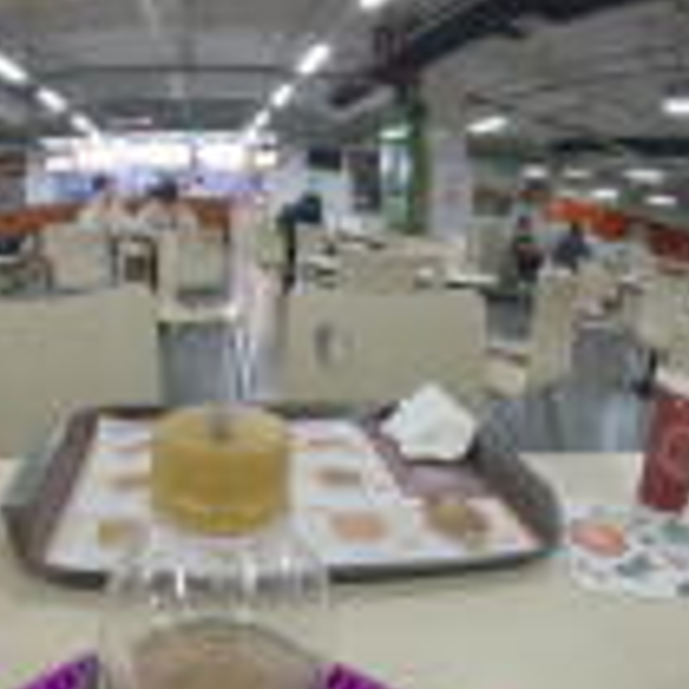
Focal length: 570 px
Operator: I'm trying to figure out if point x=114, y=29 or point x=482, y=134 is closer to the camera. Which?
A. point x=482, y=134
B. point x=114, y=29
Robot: B
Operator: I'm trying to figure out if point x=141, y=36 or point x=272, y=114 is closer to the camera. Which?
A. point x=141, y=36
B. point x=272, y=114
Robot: A
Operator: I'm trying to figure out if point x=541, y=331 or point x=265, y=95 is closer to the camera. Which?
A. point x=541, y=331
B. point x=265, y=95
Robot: A
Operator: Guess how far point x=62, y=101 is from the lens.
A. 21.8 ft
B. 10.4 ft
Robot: A
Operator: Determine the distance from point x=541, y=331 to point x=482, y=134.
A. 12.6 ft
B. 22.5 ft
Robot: B
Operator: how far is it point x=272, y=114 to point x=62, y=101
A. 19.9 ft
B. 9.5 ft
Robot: B
